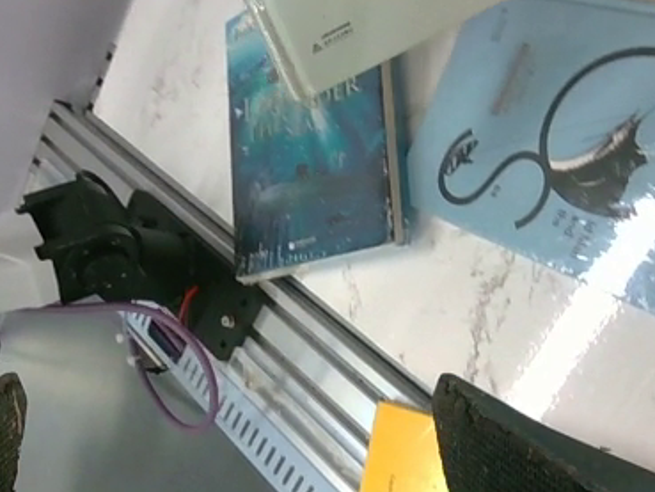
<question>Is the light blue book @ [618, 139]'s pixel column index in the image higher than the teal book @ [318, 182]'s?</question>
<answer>Yes</answer>
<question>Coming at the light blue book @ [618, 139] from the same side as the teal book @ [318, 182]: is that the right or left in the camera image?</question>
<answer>Left</answer>
